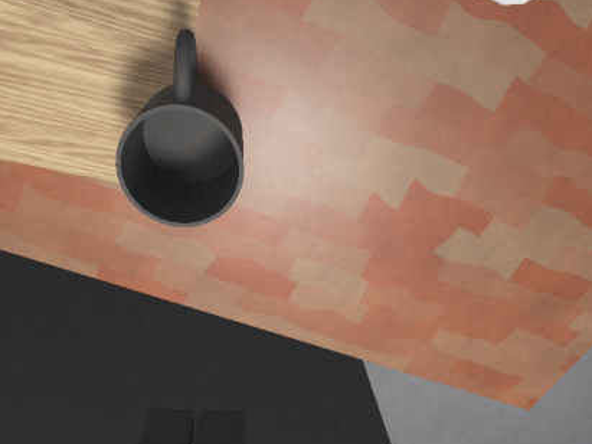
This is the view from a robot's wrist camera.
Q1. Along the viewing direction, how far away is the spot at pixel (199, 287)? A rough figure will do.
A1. Around 41 cm.

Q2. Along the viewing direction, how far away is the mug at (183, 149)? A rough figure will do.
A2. Around 35 cm.

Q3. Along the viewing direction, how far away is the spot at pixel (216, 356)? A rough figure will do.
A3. Around 74 cm.

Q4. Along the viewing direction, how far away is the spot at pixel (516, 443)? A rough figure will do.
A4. Around 197 cm.

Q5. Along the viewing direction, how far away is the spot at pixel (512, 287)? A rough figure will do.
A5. Around 44 cm.

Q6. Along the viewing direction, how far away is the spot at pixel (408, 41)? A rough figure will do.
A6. Around 34 cm.

